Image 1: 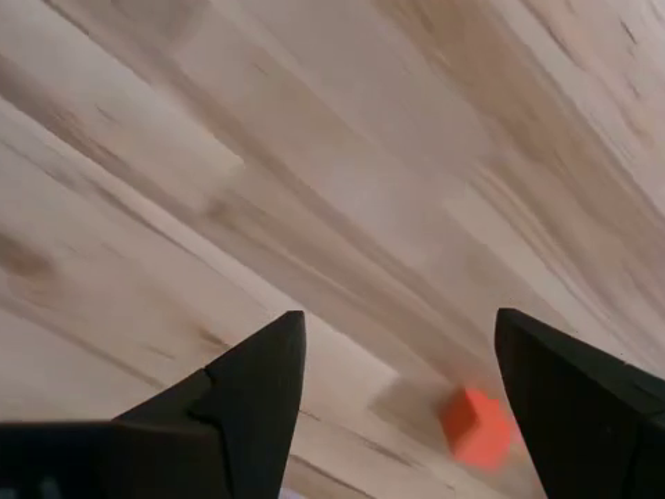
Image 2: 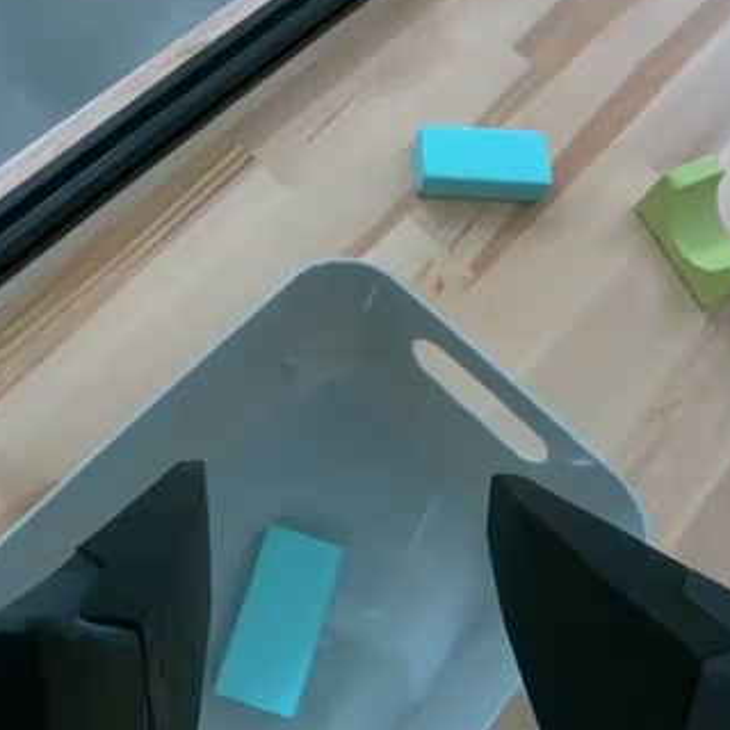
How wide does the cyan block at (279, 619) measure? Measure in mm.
29

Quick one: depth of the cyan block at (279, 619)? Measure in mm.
260

